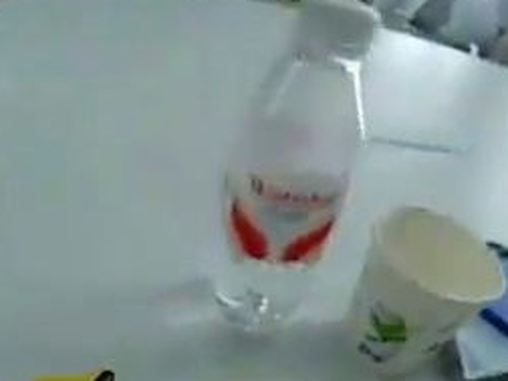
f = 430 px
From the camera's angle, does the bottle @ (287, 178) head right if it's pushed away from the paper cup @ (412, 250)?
no

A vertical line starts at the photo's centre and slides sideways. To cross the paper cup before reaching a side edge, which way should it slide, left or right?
right

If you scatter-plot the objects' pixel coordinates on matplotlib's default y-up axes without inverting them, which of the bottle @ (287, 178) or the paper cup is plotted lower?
the bottle

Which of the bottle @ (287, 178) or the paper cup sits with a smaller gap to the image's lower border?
the paper cup

